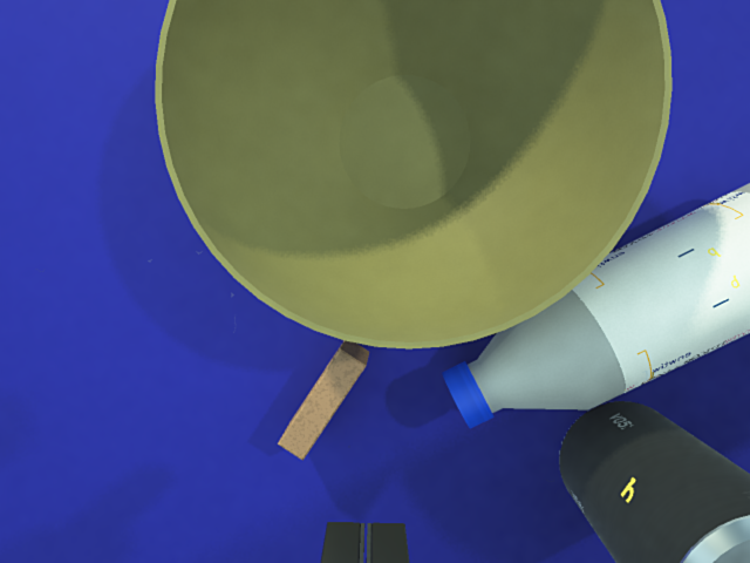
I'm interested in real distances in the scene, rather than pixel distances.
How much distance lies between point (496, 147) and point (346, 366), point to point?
134 mm
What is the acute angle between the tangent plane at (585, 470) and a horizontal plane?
90 degrees
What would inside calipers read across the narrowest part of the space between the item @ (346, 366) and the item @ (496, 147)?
35 mm
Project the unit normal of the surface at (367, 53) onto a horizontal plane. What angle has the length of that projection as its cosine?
49 degrees
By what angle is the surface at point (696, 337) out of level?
24 degrees
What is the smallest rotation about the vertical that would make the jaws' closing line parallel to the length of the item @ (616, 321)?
29 degrees
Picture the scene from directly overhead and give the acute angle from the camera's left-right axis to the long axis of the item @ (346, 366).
57 degrees
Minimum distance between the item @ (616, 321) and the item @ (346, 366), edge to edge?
38 mm
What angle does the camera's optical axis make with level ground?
84 degrees
